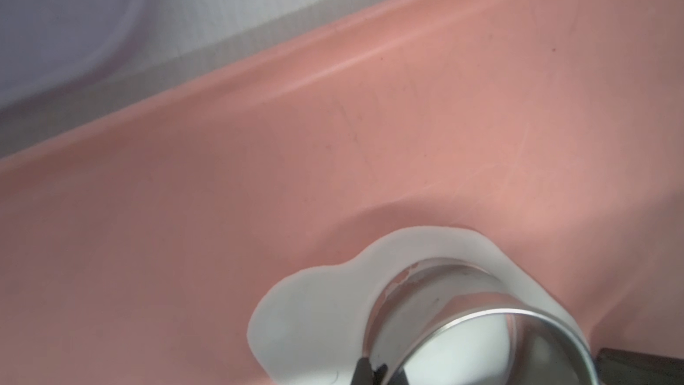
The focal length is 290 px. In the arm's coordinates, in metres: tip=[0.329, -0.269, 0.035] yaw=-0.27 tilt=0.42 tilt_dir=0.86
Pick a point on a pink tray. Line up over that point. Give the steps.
Pink tray: pixel (537, 103)
Going straight down, the gripper lands at: (349, 326)
Offset right in the image ≈ 0.074 m
Offset up in the image ≈ 0.080 m
Image right, in the arm's axes = (cos(yaw), sin(yaw)) = (cos(-0.27), sin(-0.27)) = (0.964, -0.267)
Image up, in the arm's axes = (-sin(yaw), cos(yaw)) = (0.267, 0.964)
Move = offset right × image right + offset up × image up = 0.074 × (0.964, -0.267) + 0.080 × (0.267, 0.964) = (0.093, 0.057) m
Goal = tip + move = (0.329, -0.269) + (0.093, 0.057) = (0.422, -0.212) m
Length of the move = √(0.093² + 0.057²) = 0.109 m
Lined up to begin with (within 0.02 m)? 0.109 ≥ 0.02, so no
